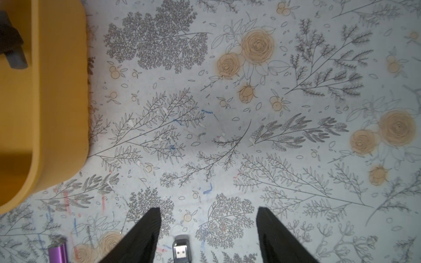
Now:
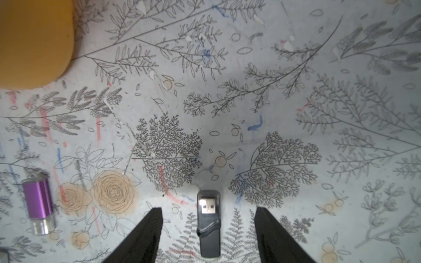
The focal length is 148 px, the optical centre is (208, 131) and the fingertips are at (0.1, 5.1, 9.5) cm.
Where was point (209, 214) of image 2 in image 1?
[182, 258]
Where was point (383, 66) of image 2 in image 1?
[281, 146]
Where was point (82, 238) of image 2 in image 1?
out of view
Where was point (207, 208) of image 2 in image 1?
[180, 254]
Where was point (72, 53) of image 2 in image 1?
[87, 156]
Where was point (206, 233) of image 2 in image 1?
out of view
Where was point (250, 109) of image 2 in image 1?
[203, 179]
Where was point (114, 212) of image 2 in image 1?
out of view
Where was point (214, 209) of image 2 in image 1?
[185, 254]
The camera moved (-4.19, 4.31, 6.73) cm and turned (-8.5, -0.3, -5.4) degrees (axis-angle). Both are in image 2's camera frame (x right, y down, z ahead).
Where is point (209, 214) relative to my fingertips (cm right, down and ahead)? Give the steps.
In image 1: (182, 258)
Lens distortion: small
Without the rotation = (182, 258) rotated by (8.5, 0.3, 5.4) degrees = (176, 221)
Disparity in x = 176 - 209 = -33 px
Pixels from centre = 176 - 208 = -32 px
Depth = (focal length * move right - pixels from centre * move ahead) / disparity = (148 * (-4.19) - (-32) * 6.73) / (-33) = (-620.12 - (-215.36)) / (-33) = -404.76 / (-33) = 12.3 cm
Right of the camera ~ 0.1 cm
Down from the camera ~ 6.5 cm
Offset = (right, down, depth) - fingertips = (0.1, 6.5, 12.3) - (0.1, 5.1, 9.5) = (0.0, 1.4, 2.8) cm
If I closed now, would that point be between the fingertips? no
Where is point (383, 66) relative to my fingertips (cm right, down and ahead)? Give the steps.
In image 1: (281, 146)
Lens distortion: small
Without the rotation = (281, 146) rotated by (8.5, 0.3, 5.4) degrees = (281, 131)
Disparity in x = 281 - 383 = -102 px
Pixels from centre = 281 - 208 = 73 px
Depth = (focal length * move right - pixels from centre * move ahead) / disparity = (148 * (-4.19) - 73 * 6.73) / (-102) = (-620.12 - 491.29) / (-102) = -1111.41 / (-102) = 10.9 cm
Right of the camera ~ 13.0 cm
Down from the camera ~ -4.5 cm
Offset = (right, down, depth) - fingertips = (13.0, -4.5, 10.9) - (0.1, 5.1, 9.5) = (12.9, -9.6, 1.4) cm
If I closed now, would that point be between the fingertips? no
